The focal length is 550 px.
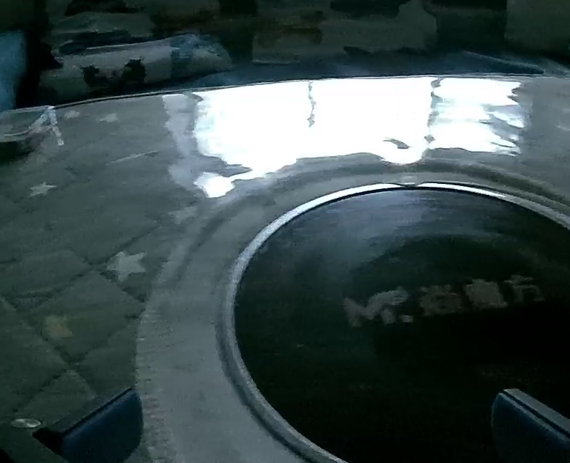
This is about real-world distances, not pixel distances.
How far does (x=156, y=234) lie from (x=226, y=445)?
0.517 ft

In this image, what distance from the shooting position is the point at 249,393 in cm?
22.5

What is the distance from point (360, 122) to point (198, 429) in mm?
310

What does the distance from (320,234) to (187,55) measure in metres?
1.312

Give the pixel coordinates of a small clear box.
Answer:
[16, 127]

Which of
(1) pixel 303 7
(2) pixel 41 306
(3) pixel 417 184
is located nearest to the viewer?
(2) pixel 41 306

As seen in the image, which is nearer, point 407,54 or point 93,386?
point 93,386

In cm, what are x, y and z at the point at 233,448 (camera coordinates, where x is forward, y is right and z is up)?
(20.1, -2.1, -8.5)

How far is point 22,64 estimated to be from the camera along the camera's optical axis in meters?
1.440

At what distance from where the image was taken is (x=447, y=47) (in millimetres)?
1674

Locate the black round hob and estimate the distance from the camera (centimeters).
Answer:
(431, 322), 25.7 centimeters

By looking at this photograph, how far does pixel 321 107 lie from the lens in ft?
1.569

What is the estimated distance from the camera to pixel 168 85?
4.809ft

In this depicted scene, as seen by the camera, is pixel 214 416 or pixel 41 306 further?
pixel 41 306

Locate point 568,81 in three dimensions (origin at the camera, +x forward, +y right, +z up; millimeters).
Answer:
(544, 319, 176)

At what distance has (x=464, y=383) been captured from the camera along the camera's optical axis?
223 millimetres

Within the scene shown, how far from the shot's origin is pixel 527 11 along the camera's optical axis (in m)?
1.632

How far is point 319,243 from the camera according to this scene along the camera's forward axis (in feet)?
1.023

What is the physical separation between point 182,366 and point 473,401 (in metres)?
0.129
